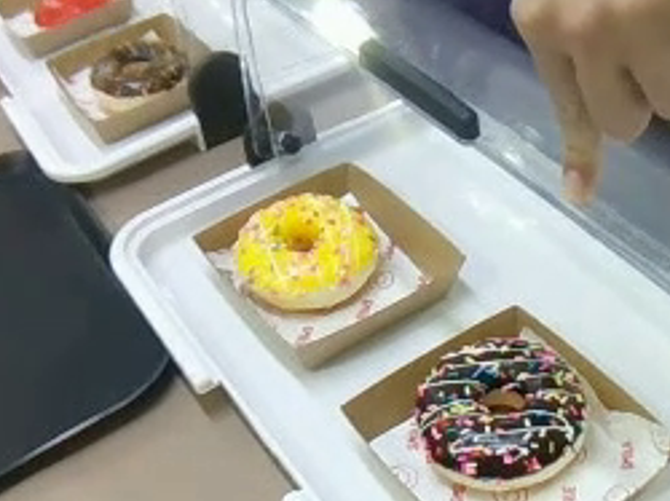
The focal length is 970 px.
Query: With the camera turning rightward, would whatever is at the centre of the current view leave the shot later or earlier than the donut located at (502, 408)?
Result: Earlier.
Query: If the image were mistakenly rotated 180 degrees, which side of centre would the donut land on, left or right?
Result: Left.
